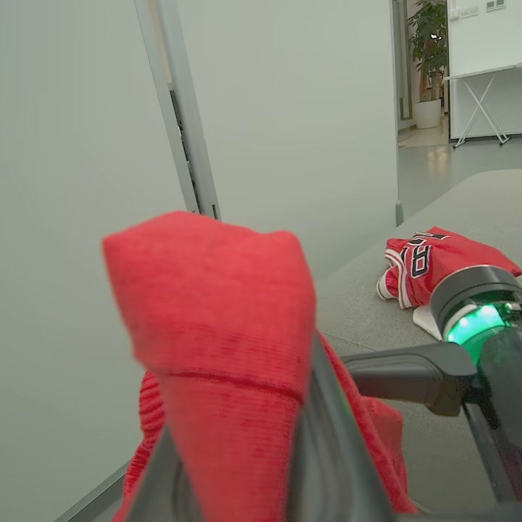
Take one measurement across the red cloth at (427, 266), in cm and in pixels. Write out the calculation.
Real size ≈ 16.2 cm
Opposite edges: (379, 279), (495, 248)
Size in pixels = √((495 − 379)² + (279 − 248)²) = 120 px
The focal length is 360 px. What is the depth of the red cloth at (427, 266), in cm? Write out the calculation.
Depth = focal length × real size / size in pixels = 360 × 16.2 / 120 = 48.6 cm
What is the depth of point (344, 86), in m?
1.033
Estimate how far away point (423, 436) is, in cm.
41.5
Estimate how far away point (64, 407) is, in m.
0.573
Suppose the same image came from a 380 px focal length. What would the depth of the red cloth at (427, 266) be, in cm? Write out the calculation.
Depth = focal length × real size / size in pixels = 380 × 16.2 / 120 = 51.3 cm
